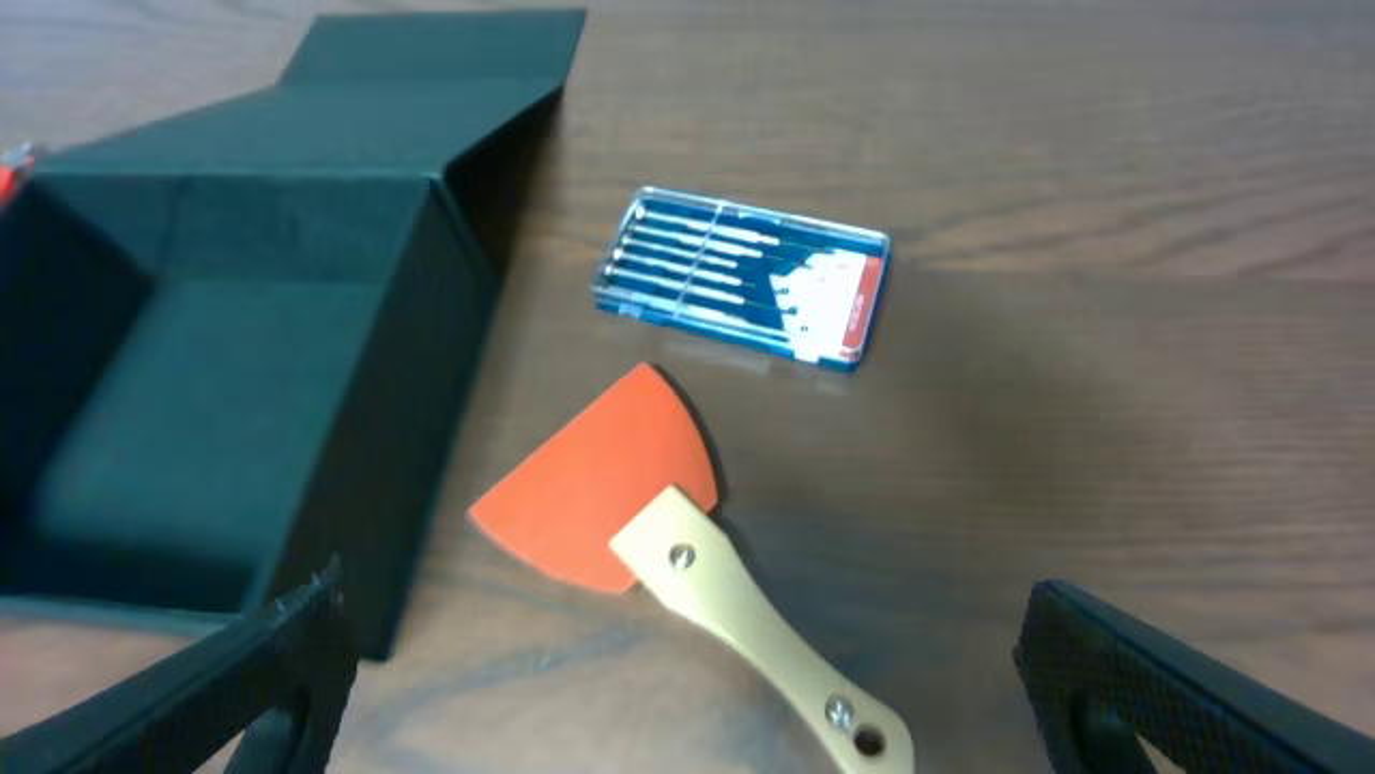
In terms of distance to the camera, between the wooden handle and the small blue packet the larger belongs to the small blue packet.
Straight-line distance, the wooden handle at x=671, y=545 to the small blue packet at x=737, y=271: 0.14 metres.
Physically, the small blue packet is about 0.13 metres in length.
